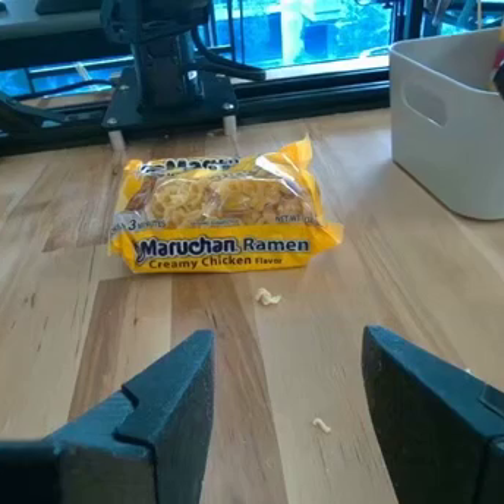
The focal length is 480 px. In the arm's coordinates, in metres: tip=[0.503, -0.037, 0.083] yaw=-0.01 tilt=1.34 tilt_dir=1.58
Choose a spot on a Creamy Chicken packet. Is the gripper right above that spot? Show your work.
Creamy Chicken packet: at (227, 220)
Spot straight below the gripper: below the image
Gap right in the image ≈ -0.028 m
Gap up in the image ≈ 0.152 m
Image right, in the arm's axes = (cos(yaw), sin(yaw)) = (cos(-0.01), sin(-0.01)) = (1.000, -0.010)
Image up, in the arm's axes = (-sin(yaw), cos(yaw)) = (0.010, 1.000)
Move = gap right × image right + gap up × image up = -0.028 × (1.000, -0.010) + 0.152 × (0.010, 1.000) = (-0.026, 0.152) m
New position = tip + move = (0.503, -0.037) + (-0.026, 0.152) = (0.477, 0.115) m
Distance to move = √((-0.026)² + 0.152²) = 0.154 m
Lined up (within 0.02 m)? 0.154 ≥ 0.02, so no
